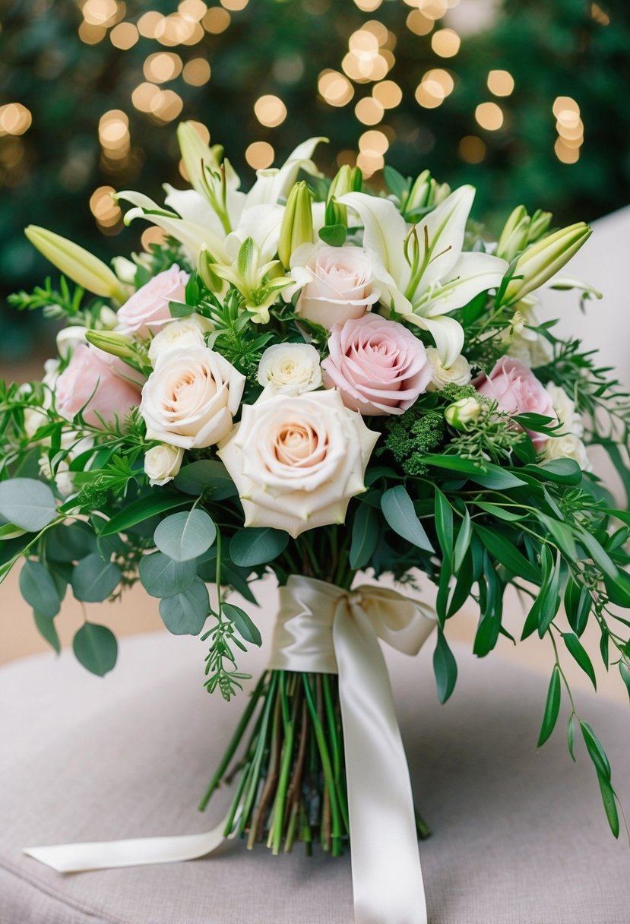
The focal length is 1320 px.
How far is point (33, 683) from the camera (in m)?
1.226
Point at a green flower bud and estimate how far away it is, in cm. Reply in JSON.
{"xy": [77, 264], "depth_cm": 93.4}
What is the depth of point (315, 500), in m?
0.785
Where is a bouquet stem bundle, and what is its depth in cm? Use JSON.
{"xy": [288, 767], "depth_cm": 93.4}
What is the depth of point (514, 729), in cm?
107.7
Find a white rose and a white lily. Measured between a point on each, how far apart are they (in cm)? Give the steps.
White rose: at (298, 459), depth ~ 78.7 cm
White lily: at (427, 264), depth ~ 86.3 cm
Offset across the image ~ 15.3 cm
Depth offset = 86.3 - 78.7 = 7.6 cm
Straight-line distance = sqrt(offset across the image**2 + depth offset**2) = sqrt(15.3**2 + 7.6**2) = 17.1 cm
